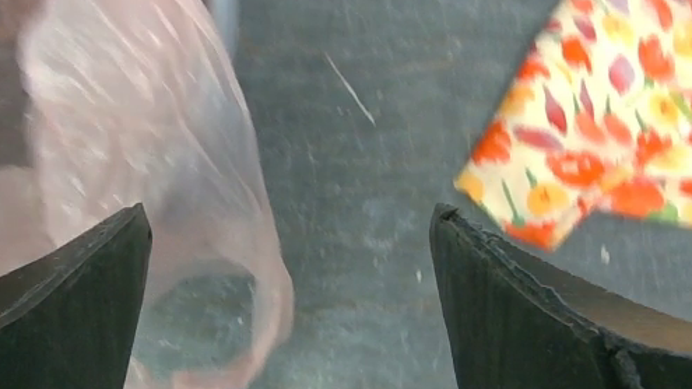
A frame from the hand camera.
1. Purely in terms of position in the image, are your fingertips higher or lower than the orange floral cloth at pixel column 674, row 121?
lower
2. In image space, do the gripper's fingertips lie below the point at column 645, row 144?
yes
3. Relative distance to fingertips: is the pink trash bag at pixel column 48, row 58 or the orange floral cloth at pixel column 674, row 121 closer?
pink trash bag
